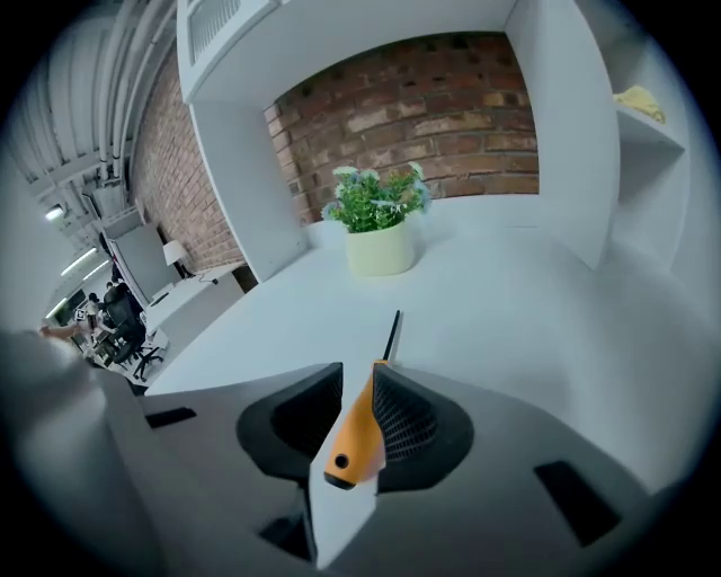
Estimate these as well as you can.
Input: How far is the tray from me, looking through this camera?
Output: No tray in view.
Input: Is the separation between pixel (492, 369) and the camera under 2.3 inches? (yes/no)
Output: No.
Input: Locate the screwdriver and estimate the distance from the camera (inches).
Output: (358, 434), 3.6 inches
